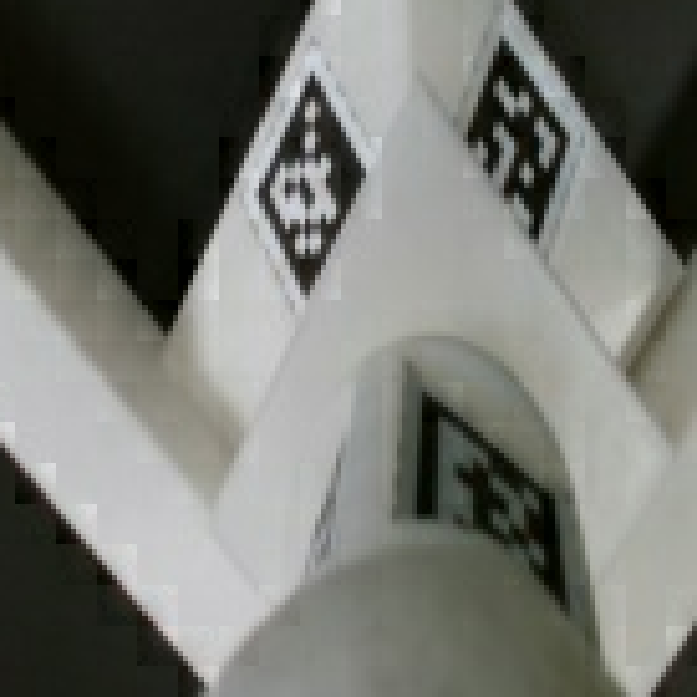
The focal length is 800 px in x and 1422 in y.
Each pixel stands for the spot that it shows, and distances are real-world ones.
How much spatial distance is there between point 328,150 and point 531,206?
0.145 ft

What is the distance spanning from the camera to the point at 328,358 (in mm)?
133

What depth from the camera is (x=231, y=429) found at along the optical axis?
191mm

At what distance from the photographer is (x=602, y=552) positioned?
0.14 meters

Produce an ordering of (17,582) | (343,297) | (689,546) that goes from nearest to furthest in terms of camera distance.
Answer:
(343,297)
(689,546)
(17,582)

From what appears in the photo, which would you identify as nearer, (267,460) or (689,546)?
(267,460)

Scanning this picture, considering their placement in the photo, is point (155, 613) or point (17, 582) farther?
point (17, 582)

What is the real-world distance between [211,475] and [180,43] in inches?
2.22

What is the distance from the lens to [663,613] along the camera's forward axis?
176 mm

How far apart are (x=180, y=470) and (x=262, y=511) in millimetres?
42

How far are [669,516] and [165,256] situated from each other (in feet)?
0.39

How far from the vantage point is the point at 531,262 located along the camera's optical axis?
13.0 cm

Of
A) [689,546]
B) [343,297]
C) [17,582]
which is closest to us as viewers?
[343,297]

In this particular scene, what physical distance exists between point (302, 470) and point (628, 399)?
55 mm

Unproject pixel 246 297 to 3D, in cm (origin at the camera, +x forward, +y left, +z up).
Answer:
(18.4, 2.3, 0.7)

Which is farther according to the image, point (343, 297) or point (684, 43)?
point (684, 43)

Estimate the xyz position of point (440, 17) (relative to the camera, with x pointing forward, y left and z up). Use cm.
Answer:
(17.0, -1.9, 3.9)

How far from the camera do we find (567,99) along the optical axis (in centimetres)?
17.9

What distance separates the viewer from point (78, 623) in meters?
0.21

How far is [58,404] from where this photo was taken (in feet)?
0.55

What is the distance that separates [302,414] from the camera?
0.14 meters

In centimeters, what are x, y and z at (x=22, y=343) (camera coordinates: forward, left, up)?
(16.7, 6.7, 0.1)

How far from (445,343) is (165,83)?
8.8 cm
